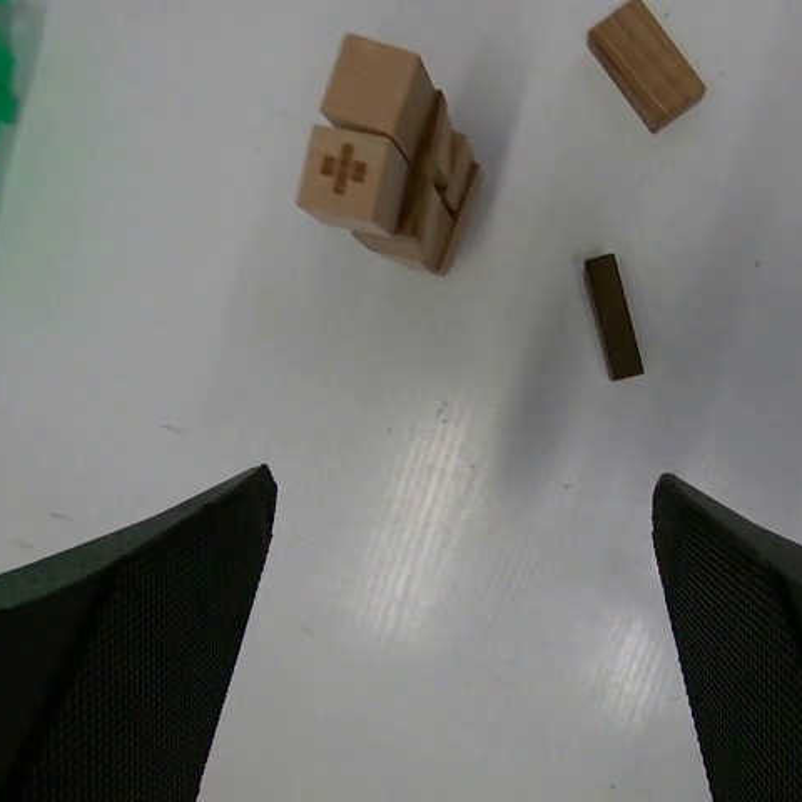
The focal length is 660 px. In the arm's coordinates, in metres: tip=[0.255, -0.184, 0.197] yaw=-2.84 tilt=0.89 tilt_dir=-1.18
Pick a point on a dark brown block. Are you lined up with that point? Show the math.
Dark brown block: pixel (600, 271)
Going straight down, the gripper lands at: (518, 439)
Error right in the picture ≈ 0.040 m
Error up in the picture ≈ 0.083 m
Picture right, in the arm's axes = (cos(yaw), sin(yaw)) = (cos(-2.84), sin(-2.84)) = (-0.955, -0.297)
Picture up, in the arm's axes = (-sin(yaw), cos(yaw)) = (0.297, -0.955)
Move = error right × picture right + error up × picture up = 0.040 × (-0.955, -0.297) + 0.083 × (0.297, -0.955) = (-0.014, -0.091) m
Goal = tip + move = (0.255, -0.184) + (-0.014, -0.091) = (0.241, -0.275) m
Length of the move = √((-0.014)² + (-0.091)²) = 0.092 m
Lined up (within 0.02 m)? 0.092 ≥ 0.02, so no
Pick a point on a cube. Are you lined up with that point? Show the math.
Cube: pixel (356, 171)
Going straight down, the gripper lands at: (518, 439)
Error right in the picture ≈ -0.049 m
Error up in the picture ≈ 0.100 m
Picture right, in the arm's axes = (cos(yaw), sin(yaw)) = (cos(-2.84), sin(-2.84)) = (-0.955, -0.297)
Picture up, in the arm's axes = (-sin(yaw), cos(yaw)) = (0.297, -0.955)
Move = error right × picture right + error up × picture up = -0.049 × (-0.955, -0.297) + 0.100 × (0.297, -0.955) = (0.076, -0.081) m
Goal = tip + move = (0.255, -0.184) + (0.076, -0.081) = (0.331, -0.265) m
Length of the move = √(0.076² + (-0.081)²) = 0.111 m
Lined up (within 0.02 m)? 0.111 ≥ 0.02, so no
